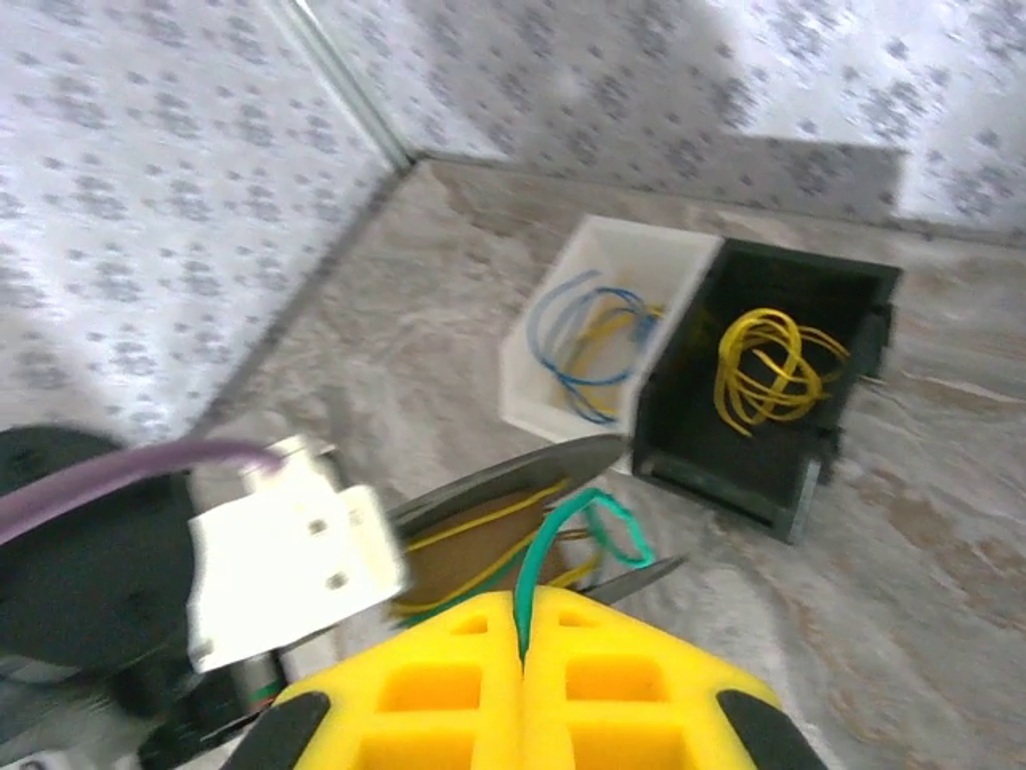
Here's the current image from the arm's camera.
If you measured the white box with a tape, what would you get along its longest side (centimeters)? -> 18.7 cm.
